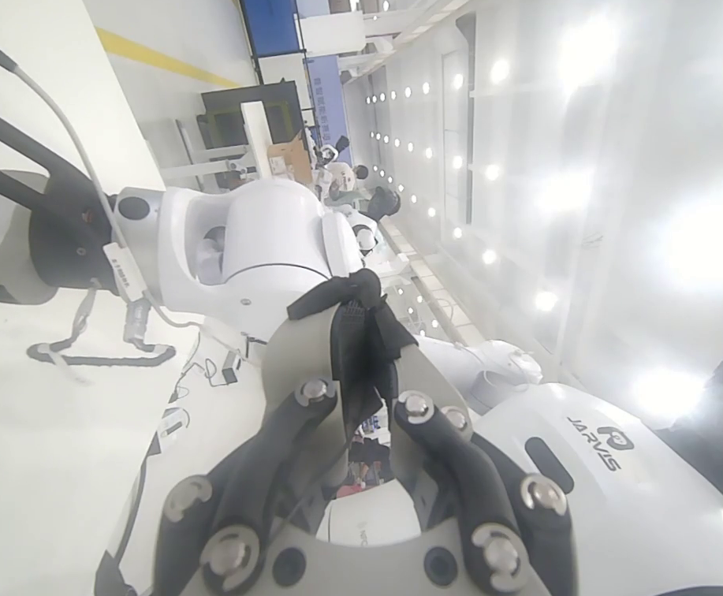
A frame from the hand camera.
Q1. If I'm looking through this camera, how far away is the surface at column 307, row 87 in m? Number only.
A1. 5.96

Q2. What depth does the camera see the surface at column 566, row 46 at in m? Number only.
A2. 4.32

Q3. Given the surface at column 589, row 67 and the surface at column 136, row 366, return the one farther from the camera.
A3. surface at column 589, row 67

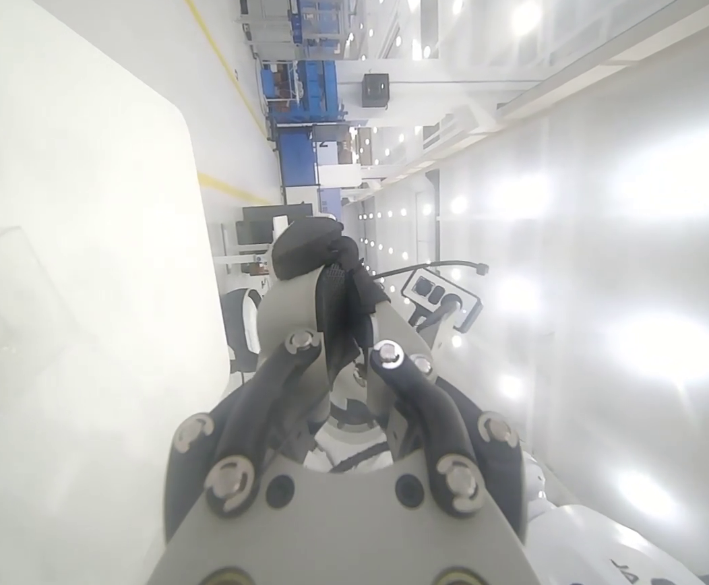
Q4. If I'm looking through this camera, how far away is the surface at column 307, row 363 in m? Number only.
A4. 0.09

Q5. What depth does the camera see the surface at column 108, row 342 at in m? Number only.
A5. 0.34

Q6. Given the surface at column 377, row 17 and the surface at column 649, row 218, return the one farther from the camera.
A6. surface at column 377, row 17

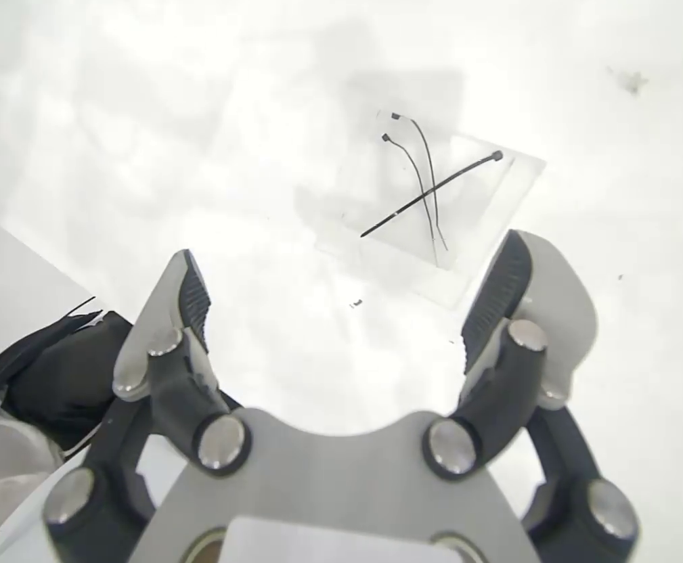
Q7. If I'm looking through this camera, how far away is the surface at column 663, row 314 in m? Number only.
A7. 0.19

Q8. What depth does the camera see the surface at column 298, row 186 at in m? Number only.
A8. 0.21

Q9. Given the surface at column 34, row 336 and the surface at column 128, row 348, return the one farther from the camera.
A9. surface at column 34, row 336

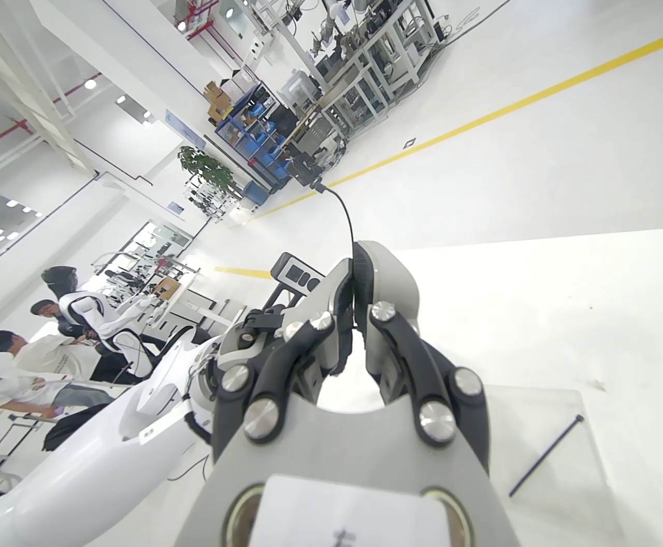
Q10. If I'm looking through this camera, how far away is the surface at column 502, row 142 in m? Number only.
A10. 1.55

Q11. What depth does the camera see the surface at column 139, row 57 at in m? Number only.
A11. 3.85

Q12. Given the surface at column 545, row 486 and the surface at column 564, row 150, return the one farther from the camera.
A12. surface at column 564, row 150

